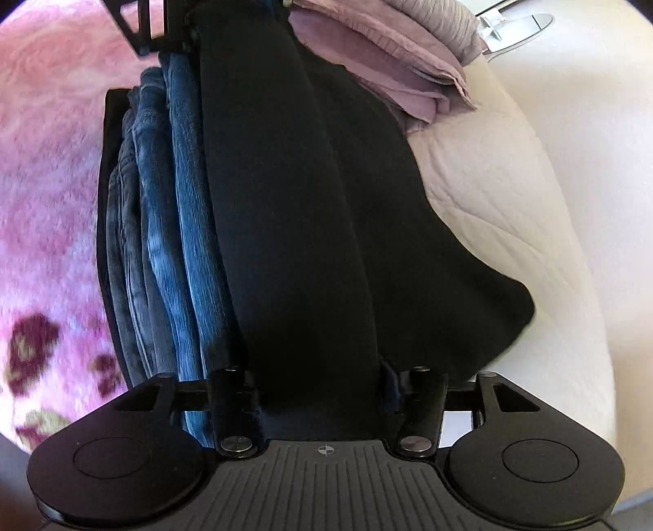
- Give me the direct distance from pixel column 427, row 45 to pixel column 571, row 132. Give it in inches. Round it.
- I'd say 18 in.
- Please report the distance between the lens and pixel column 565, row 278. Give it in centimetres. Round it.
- Roughly 35 cm from the viewpoint.
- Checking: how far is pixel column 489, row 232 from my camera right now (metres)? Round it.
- I'd estimate 0.40 m.
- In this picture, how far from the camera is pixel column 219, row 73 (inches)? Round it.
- The camera is 4 in from pixel column 219, row 73.
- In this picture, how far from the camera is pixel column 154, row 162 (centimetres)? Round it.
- 15 cm from the camera.
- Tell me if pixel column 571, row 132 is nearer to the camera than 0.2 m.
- No
